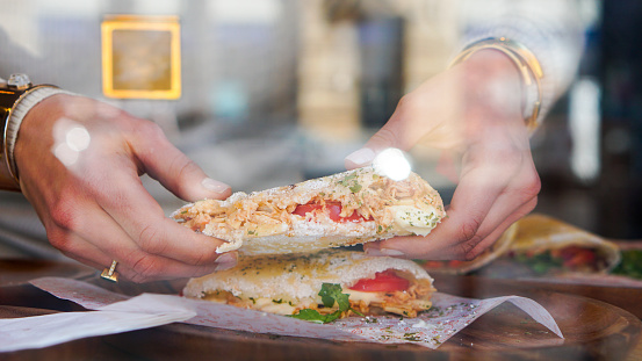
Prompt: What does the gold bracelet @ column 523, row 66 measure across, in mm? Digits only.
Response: 50

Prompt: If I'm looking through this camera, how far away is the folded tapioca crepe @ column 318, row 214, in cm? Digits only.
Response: 40.7

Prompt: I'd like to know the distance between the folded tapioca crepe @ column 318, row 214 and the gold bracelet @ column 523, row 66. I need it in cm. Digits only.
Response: 14.5

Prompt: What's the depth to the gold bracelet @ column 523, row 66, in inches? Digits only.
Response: 16.9

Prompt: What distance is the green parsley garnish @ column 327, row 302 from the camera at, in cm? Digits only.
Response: 45.0

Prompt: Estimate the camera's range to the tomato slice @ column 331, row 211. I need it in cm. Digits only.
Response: 40.8

